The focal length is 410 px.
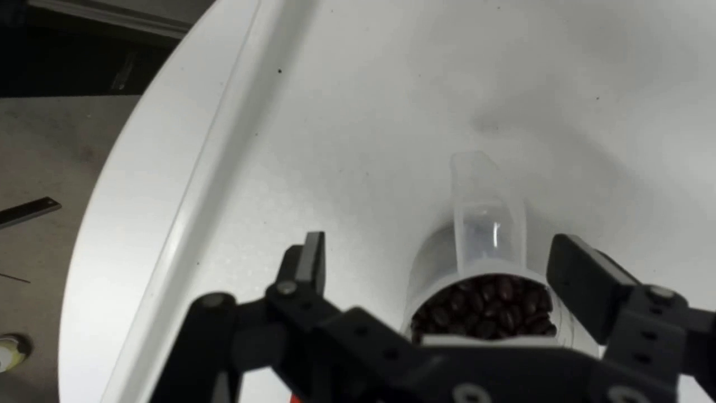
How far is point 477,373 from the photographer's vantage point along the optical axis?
8.2 centimetres

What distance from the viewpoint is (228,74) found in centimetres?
24.8

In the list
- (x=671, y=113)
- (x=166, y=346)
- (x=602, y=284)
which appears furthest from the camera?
(x=166, y=346)

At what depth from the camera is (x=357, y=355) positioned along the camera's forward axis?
0.08 meters

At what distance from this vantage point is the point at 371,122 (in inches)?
9.52

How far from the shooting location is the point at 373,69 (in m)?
0.23

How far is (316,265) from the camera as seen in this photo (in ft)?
0.43

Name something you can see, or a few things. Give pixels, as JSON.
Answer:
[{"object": "translucent handle", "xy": [486, 212]}]

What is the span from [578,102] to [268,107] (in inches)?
6.93

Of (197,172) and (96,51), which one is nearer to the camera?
(197,172)

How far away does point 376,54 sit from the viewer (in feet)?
0.76

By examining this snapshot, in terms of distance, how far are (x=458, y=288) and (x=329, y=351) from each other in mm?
127

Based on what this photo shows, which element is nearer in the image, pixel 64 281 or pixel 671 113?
pixel 671 113

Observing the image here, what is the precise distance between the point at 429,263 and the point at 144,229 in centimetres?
19.5

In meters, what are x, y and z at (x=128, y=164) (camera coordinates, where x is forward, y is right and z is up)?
(0.273, -0.152, 0.025)

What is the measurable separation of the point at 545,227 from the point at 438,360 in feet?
0.63

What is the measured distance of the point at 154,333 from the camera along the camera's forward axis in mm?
285

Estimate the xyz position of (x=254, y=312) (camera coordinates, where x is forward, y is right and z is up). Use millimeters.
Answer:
(111, -28, -30)
